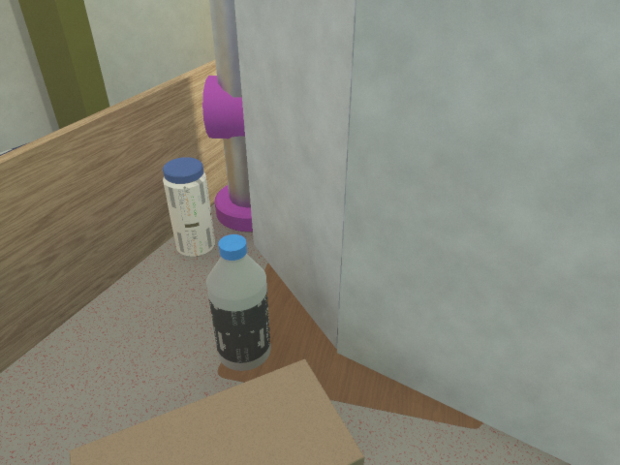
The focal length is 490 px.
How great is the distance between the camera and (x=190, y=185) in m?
0.712

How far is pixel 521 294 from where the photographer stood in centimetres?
44.0

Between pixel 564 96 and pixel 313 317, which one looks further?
pixel 313 317

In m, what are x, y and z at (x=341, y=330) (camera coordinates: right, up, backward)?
(0.039, -0.121, -0.603)

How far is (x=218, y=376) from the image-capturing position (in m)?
0.604

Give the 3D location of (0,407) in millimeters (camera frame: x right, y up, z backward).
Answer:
(-358, -202, -568)

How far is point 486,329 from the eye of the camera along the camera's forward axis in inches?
18.96

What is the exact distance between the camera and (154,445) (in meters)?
0.438

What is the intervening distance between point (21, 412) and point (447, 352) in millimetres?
485

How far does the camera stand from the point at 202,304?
2.310 feet

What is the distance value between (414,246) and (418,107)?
0.139m

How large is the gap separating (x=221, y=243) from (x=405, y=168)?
216mm

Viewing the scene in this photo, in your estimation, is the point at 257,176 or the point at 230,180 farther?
the point at 230,180

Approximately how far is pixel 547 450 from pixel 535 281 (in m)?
0.219

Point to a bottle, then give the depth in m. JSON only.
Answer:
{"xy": [239, 306], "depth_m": 0.546}

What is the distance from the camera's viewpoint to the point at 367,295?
0.547 m

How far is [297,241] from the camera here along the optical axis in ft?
2.121

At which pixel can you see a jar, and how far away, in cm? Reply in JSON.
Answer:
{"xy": [189, 205], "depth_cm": 72.7}

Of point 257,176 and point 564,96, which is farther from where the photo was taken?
point 257,176
